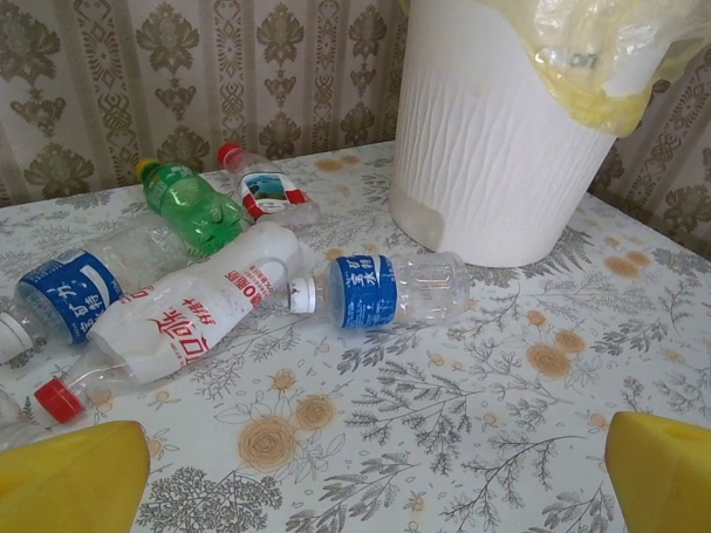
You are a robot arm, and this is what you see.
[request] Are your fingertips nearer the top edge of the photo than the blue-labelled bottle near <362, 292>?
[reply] No.
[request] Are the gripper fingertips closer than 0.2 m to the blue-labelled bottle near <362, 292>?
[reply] No
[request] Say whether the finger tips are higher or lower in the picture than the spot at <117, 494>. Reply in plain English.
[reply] The finger tips are higher in the picture.
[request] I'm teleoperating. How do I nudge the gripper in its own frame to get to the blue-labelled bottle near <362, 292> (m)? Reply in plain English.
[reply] The hand-frame displacement from the fingertips to the blue-labelled bottle near <362, 292> is 0.005 m to the left, 0.109 m down and 0.266 m forward.
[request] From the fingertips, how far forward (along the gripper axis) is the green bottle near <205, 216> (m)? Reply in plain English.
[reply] Counting only the direction the gripper points, the green bottle near <205, 216> is ahead of the jaw tips by 0.355 m.
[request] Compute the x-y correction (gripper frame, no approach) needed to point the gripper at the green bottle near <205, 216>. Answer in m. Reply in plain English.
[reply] To center the green bottle near <205, 216> on the tool axis, the gripper moves 0.159 m to the left and 0.073 m down.
